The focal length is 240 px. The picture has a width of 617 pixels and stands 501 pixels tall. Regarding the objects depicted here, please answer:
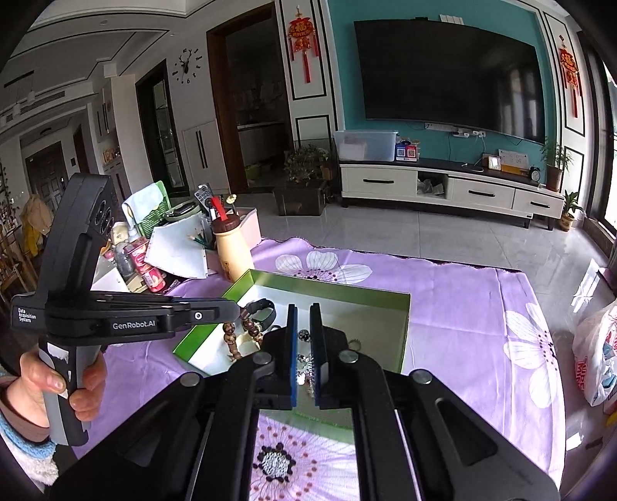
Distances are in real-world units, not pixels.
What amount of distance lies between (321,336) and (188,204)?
68.9cm

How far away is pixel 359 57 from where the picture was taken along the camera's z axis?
143.2 centimetres

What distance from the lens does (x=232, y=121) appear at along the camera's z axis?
2448mm

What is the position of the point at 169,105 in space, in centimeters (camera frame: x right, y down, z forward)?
(-184.9, -196.7, 238.4)

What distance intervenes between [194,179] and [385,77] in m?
2.60

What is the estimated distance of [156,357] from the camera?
33.0 centimetres

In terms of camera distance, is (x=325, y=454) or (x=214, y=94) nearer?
(x=325, y=454)

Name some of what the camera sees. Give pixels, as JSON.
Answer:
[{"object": "jade bead chain bracelet", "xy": [304, 362]}]

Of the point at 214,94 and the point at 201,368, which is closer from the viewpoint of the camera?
the point at 201,368

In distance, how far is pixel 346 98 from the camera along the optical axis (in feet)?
5.65

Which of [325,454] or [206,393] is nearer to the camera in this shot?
[206,393]

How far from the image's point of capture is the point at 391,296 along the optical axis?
323 millimetres

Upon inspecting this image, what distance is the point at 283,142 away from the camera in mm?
3618

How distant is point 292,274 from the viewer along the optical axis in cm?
50.8

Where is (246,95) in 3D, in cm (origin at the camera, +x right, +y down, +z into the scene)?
(-101.7, -270.2, 341.5)

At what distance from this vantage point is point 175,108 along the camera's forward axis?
93.46 inches

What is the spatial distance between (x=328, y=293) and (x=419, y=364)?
0.18 metres

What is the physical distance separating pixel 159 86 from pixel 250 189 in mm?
2592
